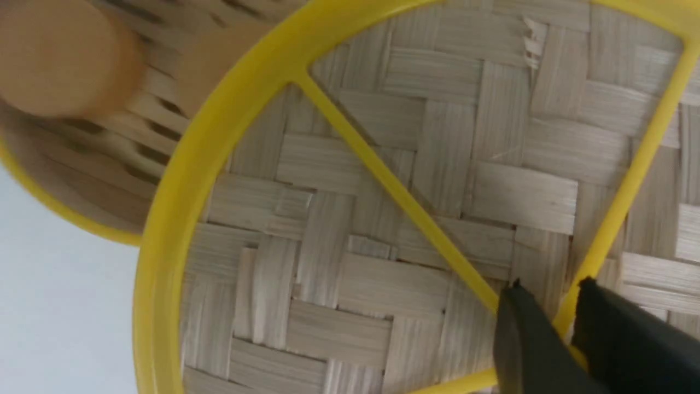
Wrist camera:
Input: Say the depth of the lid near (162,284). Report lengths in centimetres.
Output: 14.3 cm
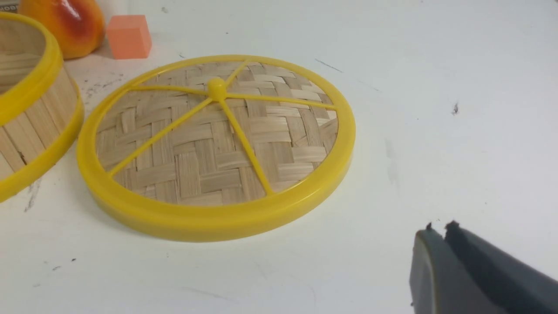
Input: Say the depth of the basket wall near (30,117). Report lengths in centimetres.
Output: 29.0 cm
